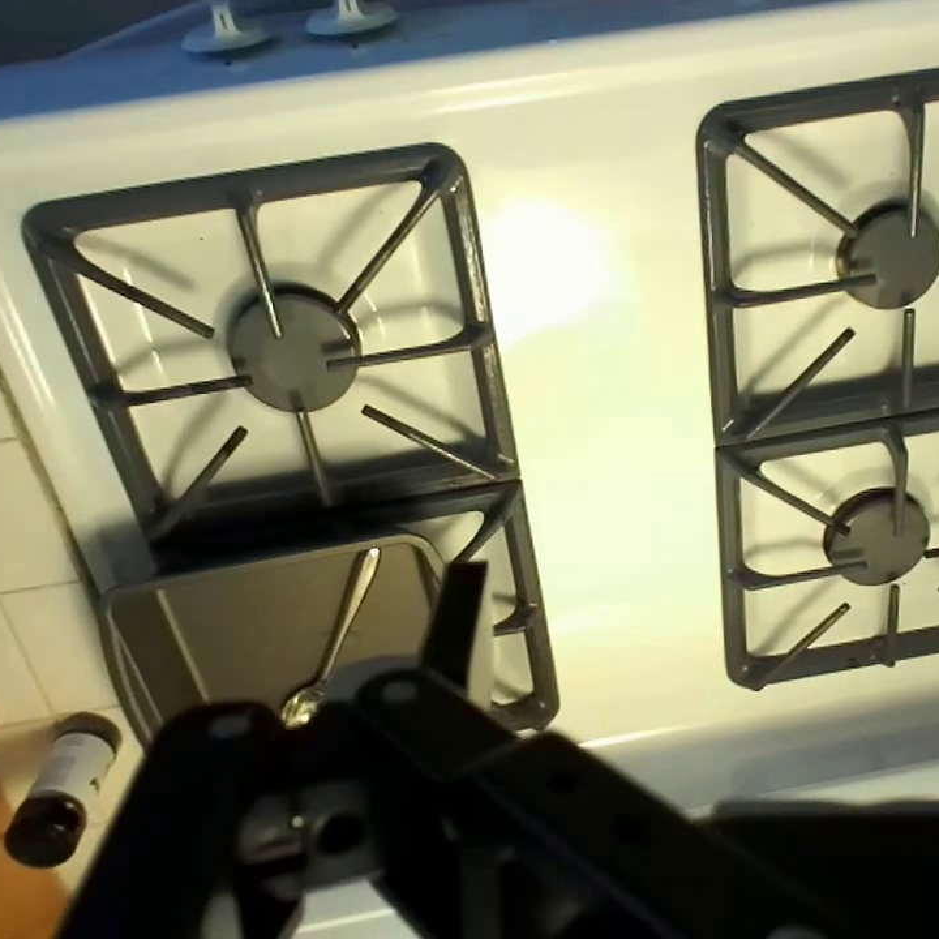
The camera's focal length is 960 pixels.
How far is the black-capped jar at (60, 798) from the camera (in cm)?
66.1
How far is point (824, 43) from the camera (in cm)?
57.2
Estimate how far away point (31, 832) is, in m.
0.635
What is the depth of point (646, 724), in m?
0.819
